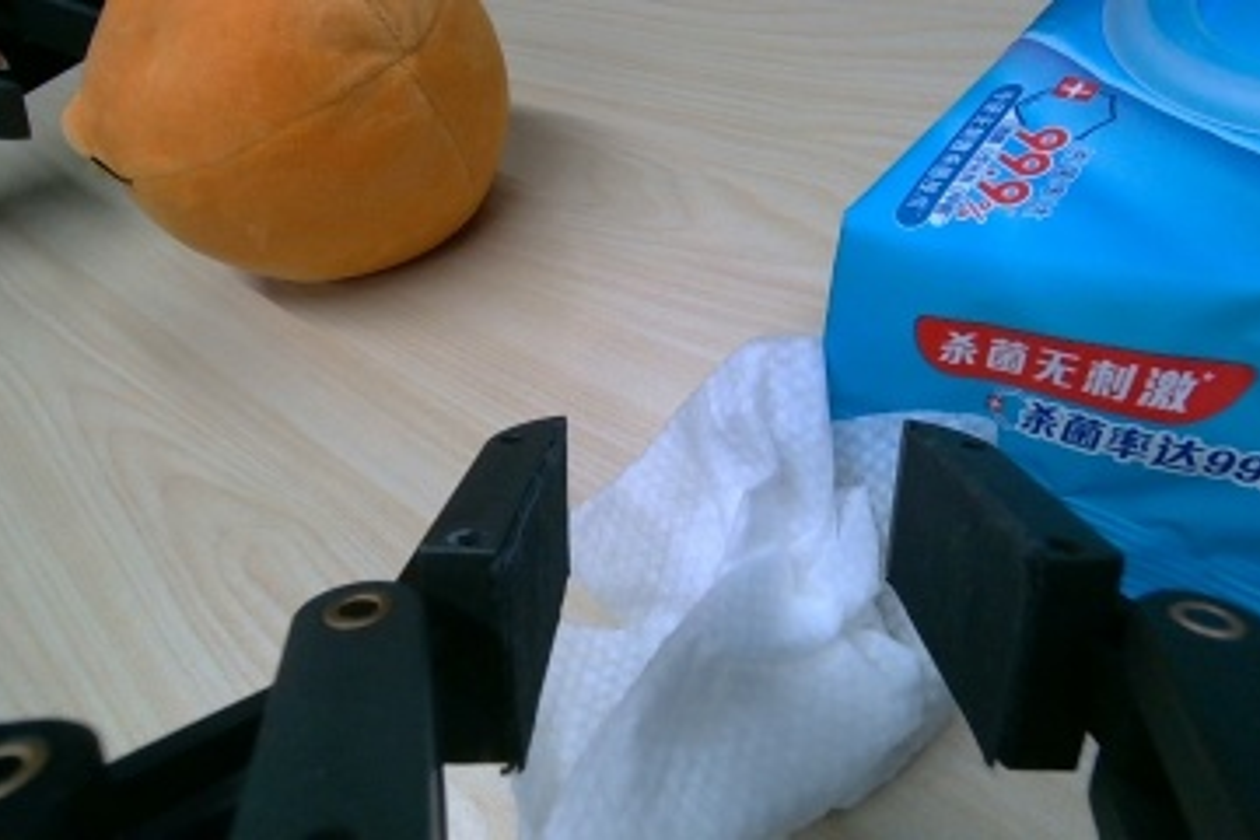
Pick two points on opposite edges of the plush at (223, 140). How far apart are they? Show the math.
Physical size ≈ 12.8 cm
Opposite edges: (71, 140), (502, 140)
Size in the image = 502 − 71 = 431 px
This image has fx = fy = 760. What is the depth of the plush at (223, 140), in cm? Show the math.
Depth = focal length × physical size ÷ size in the image = 760 × 12.8 ÷ 431 = 22.6 cm
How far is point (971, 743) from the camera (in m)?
0.137
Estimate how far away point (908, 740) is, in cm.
13.1
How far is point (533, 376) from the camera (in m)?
0.224
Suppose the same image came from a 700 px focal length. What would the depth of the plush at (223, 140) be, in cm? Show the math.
Depth = focal length × physical size ÷ size in the image = 700 × 12.8 ÷ 431 = 20.8 cm
